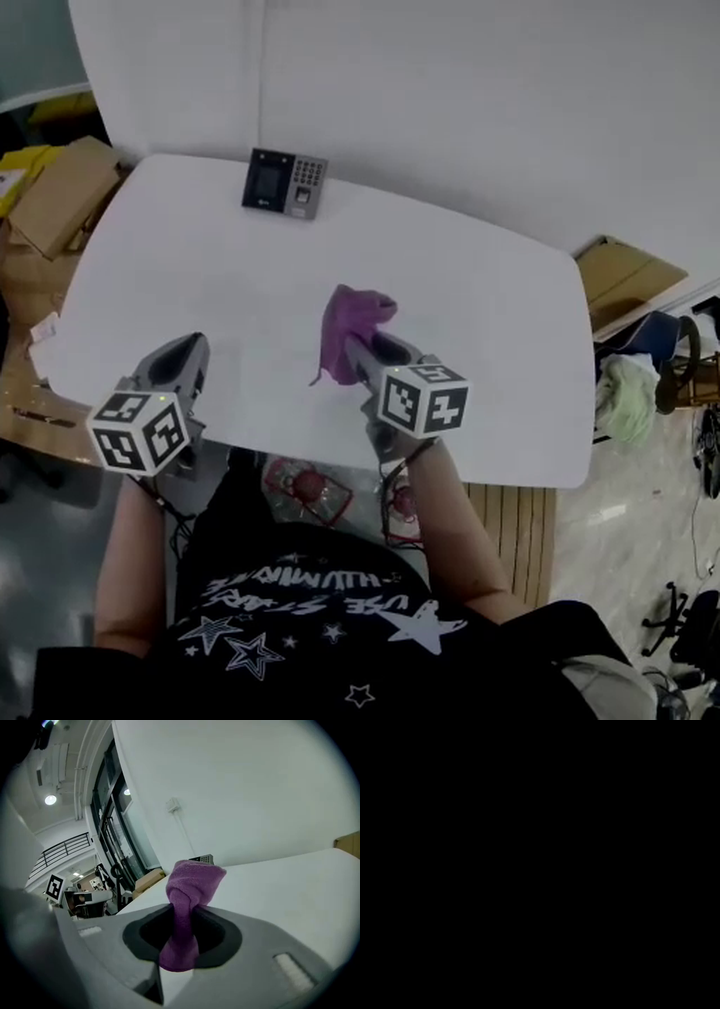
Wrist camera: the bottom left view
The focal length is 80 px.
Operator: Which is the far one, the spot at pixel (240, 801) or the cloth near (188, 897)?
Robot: the spot at pixel (240, 801)
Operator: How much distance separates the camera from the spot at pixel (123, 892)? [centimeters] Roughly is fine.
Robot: 338 centimeters
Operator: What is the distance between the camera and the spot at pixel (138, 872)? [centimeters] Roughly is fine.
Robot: 191 centimeters
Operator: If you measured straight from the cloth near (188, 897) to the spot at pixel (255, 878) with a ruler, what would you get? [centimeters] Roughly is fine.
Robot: 33 centimeters
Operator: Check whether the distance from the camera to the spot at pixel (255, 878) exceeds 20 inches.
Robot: no
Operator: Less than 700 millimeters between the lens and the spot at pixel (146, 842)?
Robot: no
